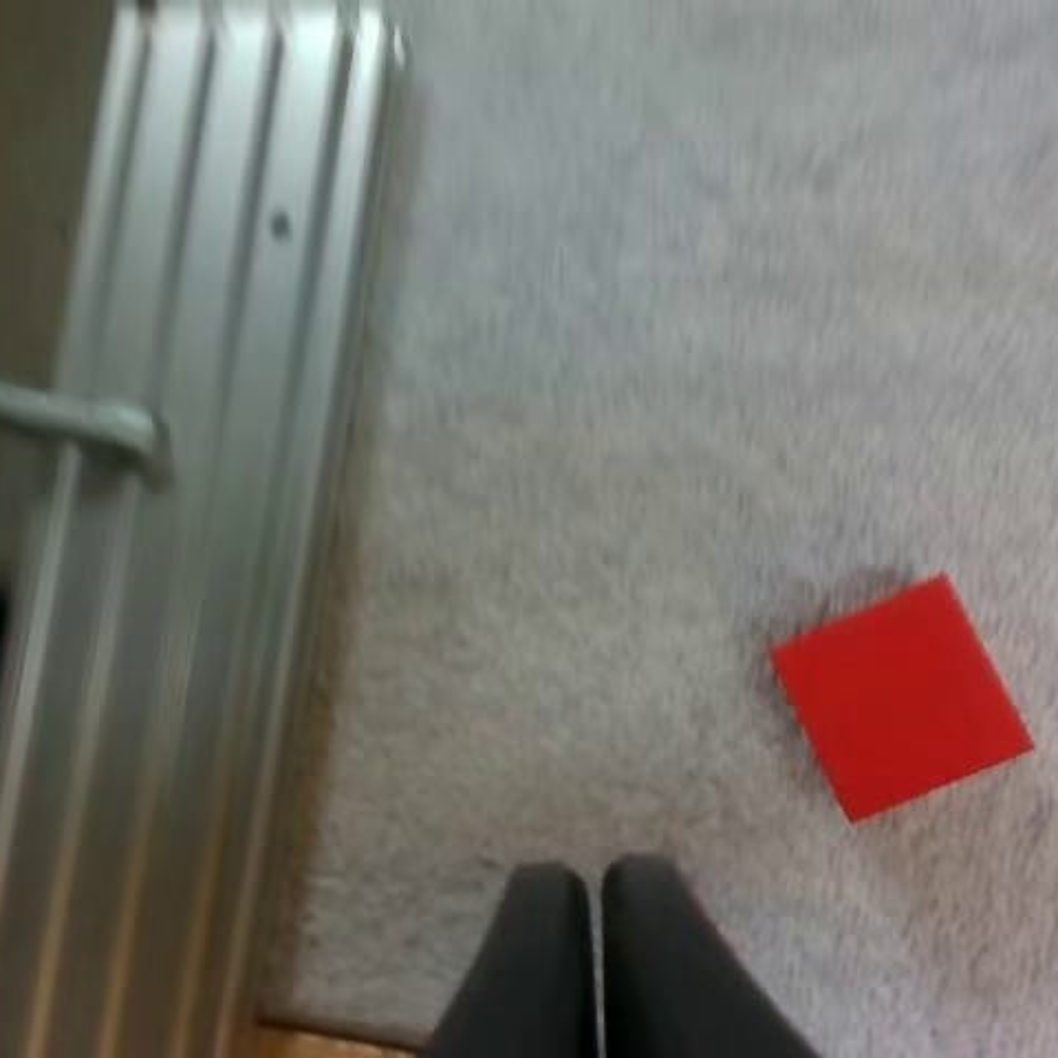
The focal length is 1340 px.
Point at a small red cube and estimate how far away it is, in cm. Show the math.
Position in the image: (900, 695)
Endpoints: (810, 743), (990, 655)
Apparent size = sqrt((990 - 810)^2 + (743 - 655)^2) = 200 px
Actual size: about 4.0 cm
Depth = focal length * actual size / apparent size = 1340 * 4.0 / 200 = 26.8 cm
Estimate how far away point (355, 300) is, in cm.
35.4
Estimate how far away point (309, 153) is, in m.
0.359
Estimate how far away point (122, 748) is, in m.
0.344
